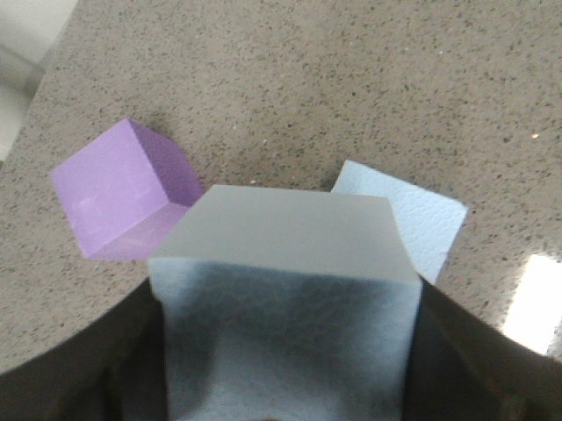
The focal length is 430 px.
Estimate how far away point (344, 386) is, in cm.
9.5
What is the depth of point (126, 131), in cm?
24.9
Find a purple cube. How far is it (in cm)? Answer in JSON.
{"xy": [127, 188], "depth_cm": 24.2}
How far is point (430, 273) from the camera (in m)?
0.19
